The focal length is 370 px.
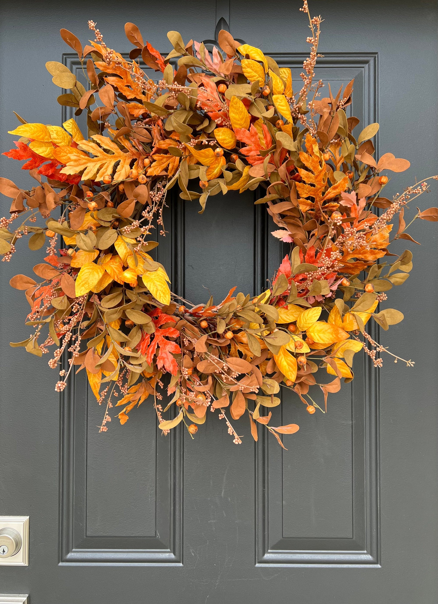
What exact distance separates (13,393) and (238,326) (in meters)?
0.55

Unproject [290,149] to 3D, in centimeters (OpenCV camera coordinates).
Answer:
(13, -27, 66)

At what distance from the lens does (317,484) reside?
838 mm

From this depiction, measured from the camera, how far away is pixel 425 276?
85cm

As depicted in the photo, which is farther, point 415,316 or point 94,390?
point 415,316

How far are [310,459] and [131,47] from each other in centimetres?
102

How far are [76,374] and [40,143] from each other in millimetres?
487

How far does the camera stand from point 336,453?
84 cm

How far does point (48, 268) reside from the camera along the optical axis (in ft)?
2.23

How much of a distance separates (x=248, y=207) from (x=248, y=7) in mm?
442

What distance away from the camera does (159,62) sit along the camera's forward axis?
0.68 m

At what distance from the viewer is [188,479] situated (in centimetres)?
84

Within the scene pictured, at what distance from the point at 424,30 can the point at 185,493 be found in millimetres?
1180

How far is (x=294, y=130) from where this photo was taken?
705 mm

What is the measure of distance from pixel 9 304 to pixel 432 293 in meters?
0.97

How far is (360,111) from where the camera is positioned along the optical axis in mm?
852

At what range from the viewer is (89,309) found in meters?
0.71

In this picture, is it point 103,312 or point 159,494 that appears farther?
point 159,494

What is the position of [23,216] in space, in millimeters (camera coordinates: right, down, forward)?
(-445, -194, 846)

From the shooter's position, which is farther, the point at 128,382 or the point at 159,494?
the point at 159,494

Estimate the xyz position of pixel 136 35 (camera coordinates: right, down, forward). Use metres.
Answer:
(-0.15, -0.47, 0.66)
